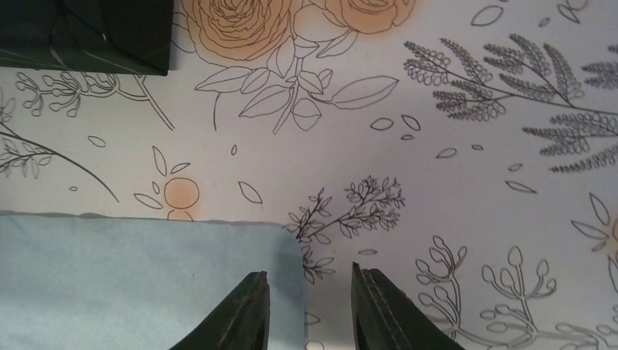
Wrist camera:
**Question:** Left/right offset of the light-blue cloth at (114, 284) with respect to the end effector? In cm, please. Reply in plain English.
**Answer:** Probably 7.3 centimetres left.

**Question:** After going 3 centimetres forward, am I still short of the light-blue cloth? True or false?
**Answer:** false

